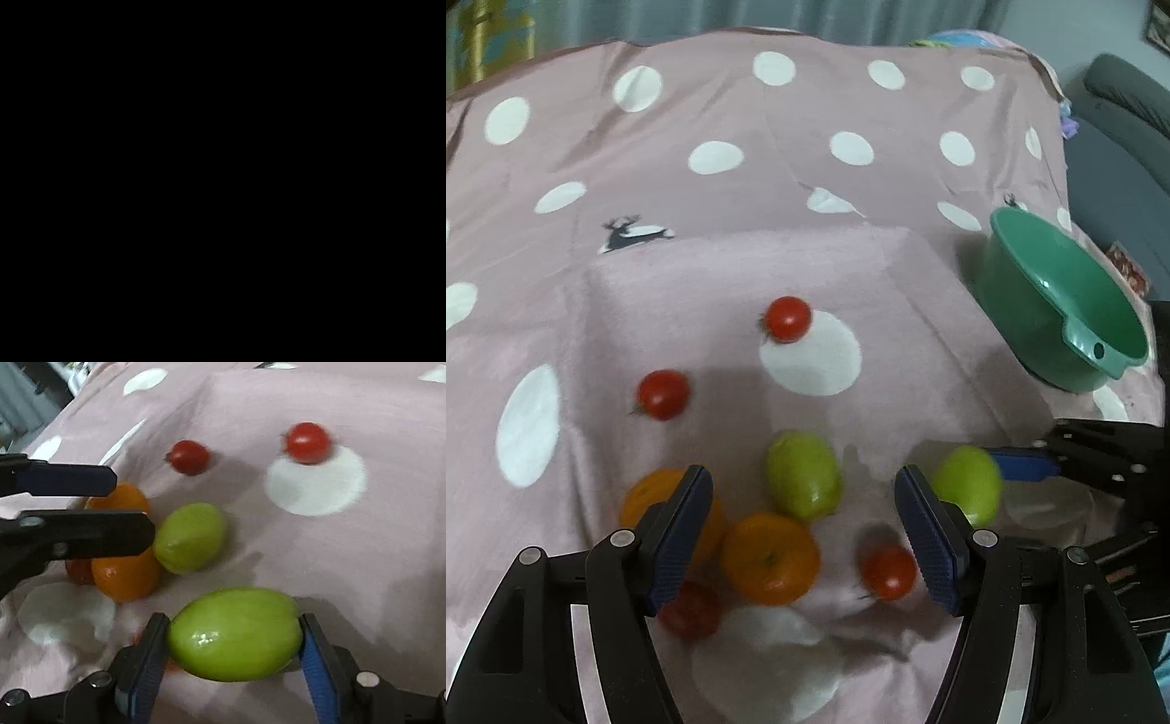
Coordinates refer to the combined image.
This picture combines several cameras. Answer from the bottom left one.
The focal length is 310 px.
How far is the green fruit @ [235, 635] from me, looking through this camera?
roughly 0.097m
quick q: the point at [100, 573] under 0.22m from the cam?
yes
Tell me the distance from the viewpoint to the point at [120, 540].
roughly 0.112m
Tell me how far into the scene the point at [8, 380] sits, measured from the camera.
roughly 1.443m
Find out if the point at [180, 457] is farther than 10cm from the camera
yes
